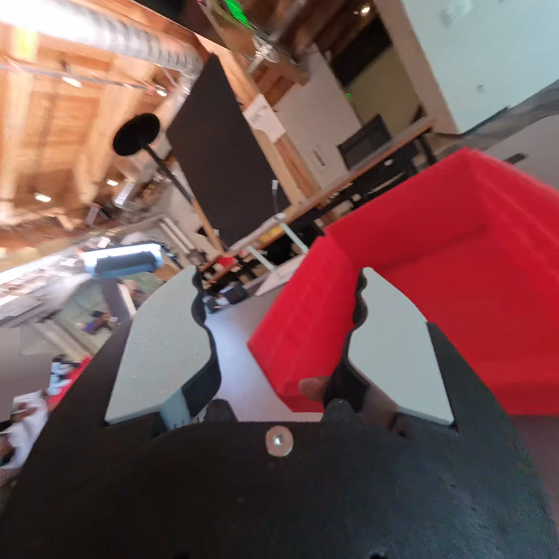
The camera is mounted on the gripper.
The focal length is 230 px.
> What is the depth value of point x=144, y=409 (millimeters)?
Approximately 59 millimeters
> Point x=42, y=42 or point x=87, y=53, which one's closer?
Point x=42, y=42
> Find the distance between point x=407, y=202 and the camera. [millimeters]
Approximately 337 millimeters
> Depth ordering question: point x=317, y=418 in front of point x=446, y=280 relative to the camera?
Yes
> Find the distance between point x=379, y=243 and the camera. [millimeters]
Approximately 383 millimeters
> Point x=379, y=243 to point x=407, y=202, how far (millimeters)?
Approximately 73 millimeters
